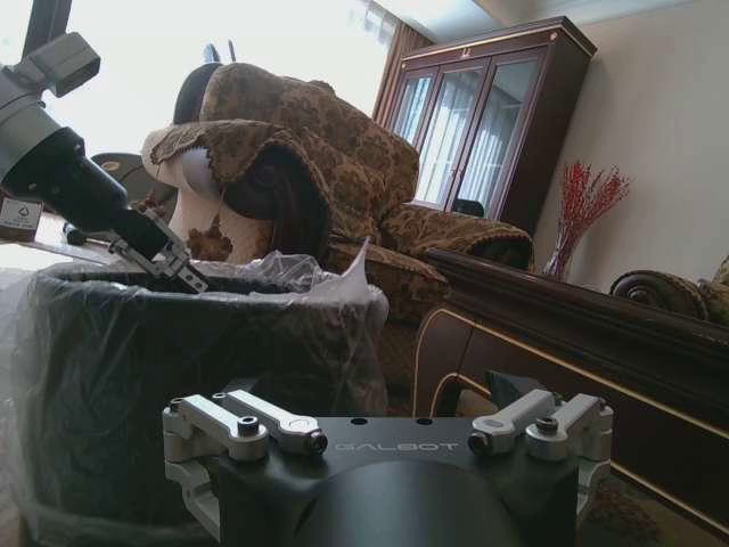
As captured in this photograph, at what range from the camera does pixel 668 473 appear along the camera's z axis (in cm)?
50.3

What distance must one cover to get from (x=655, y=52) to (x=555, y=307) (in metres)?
2.882

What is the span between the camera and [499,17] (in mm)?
3352

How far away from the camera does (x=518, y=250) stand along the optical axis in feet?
5.143

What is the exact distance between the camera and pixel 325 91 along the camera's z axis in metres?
1.778

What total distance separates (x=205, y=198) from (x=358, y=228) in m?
0.722

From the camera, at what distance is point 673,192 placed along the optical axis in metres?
2.442

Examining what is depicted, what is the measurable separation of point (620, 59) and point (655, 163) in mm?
779

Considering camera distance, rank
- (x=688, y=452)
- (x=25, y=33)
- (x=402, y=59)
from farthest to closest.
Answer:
(x=402, y=59) > (x=25, y=33) > (x=688, y=452)

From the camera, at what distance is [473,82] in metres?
3.274

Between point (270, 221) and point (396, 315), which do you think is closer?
point (270, 221)

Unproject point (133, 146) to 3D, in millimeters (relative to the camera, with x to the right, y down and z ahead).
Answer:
(-1567, -908, 3080)

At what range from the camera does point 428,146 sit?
3.575 meters

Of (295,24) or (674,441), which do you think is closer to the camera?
(674,441)

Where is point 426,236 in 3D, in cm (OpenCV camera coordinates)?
(25.9, -15.7, 172.7)

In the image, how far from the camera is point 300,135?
5.403 feet

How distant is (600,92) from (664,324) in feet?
9.682

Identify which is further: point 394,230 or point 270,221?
point 394,230

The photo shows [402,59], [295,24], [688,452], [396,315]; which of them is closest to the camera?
[688,452]

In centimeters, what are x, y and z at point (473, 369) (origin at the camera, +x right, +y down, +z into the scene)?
(18.9, 15.4, 74.2)

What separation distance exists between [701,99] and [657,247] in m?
0.837

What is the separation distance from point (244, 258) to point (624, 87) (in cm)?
279.8

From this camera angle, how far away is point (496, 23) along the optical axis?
11.109ft
